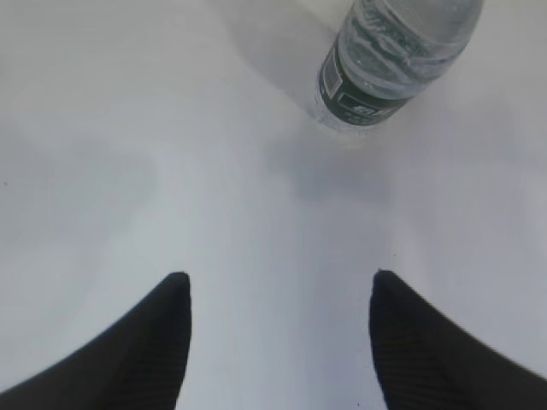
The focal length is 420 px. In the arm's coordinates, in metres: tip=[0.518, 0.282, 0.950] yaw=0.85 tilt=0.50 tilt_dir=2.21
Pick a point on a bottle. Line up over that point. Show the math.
Bottle: pixel (396, 46)
Spot straight below the gripper: (250, 266)
Gap right in the image ≈ 0.057 m
Gap up in the image ≈ 0.103 m
Image right, in the arm's axes = (cos(yaw), sin(yaw)) = (cos(0.85), sin(0.85)) = (0.660, 0.751)
Image up, in the arm's axes = (-sin(yaw), cos(yaw)) = (-0.751, 0.660)
Move = gap right * image right + gap up * image up = 0.057 * (0.660, 0.751) + 0.103 * (-0.751, 0.660) = (-0.040, 0.111) m
New position = tip + move = (0.518, 0.282) + (-0.040, 0.111) = (0.478, 0.393) m
Distance to move = sqrt((-0.040)^2 + 0.111^2) = 0.118 m
Already lined up (within 0.02 m)? 0.118 >= 0.02, so no
